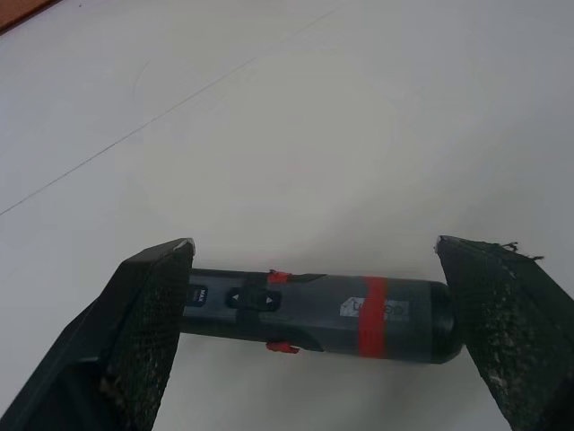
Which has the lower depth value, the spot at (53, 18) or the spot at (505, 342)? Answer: spot at (505, 342)
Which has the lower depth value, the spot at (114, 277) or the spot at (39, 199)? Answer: spot at (114, 277)
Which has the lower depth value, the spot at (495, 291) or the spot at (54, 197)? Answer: spot at (495, 291)
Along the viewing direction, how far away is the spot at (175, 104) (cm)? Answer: 24.9
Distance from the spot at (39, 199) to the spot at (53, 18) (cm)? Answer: 21.9
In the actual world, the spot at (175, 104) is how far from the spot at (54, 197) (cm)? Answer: 10.1
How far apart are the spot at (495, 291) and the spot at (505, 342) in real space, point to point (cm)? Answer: 1.0
